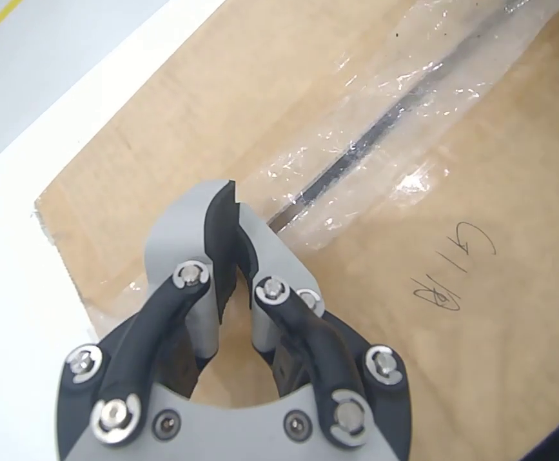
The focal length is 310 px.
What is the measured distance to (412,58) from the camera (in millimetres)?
133

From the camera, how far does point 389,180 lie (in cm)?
12.7

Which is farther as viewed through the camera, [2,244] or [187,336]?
[2,244]

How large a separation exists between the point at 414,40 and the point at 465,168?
60mm

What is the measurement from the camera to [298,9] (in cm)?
15.1

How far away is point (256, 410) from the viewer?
64 mm

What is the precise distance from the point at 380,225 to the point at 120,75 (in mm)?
407

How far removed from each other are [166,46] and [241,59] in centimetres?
28.8

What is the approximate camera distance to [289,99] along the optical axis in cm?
14.2

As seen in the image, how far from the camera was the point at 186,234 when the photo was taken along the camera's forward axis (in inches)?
3.88

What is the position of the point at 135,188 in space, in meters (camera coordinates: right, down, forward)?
(-0.075, -0.022, 0.152)

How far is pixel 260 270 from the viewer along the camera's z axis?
9.8 cm

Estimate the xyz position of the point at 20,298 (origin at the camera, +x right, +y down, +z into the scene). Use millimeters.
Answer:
(-331, 91, 351)

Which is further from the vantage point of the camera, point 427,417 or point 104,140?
point 104,140

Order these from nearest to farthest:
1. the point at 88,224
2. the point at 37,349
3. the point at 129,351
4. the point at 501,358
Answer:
1. the point at 129,351
2. the point at 501,358
3. the point at 88,224
4. the point at 37,349

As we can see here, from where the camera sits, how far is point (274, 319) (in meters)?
0.08

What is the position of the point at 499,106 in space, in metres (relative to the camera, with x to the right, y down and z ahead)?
(0.089, -0.050, 0.129)

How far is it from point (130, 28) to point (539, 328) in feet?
5.11

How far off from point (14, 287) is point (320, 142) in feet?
1.44

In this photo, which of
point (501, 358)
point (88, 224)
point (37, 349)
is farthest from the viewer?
point (37, 349)

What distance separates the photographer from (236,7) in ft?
0.53

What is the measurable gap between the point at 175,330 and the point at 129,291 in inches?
2.95

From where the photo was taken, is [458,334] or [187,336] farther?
[458,334]
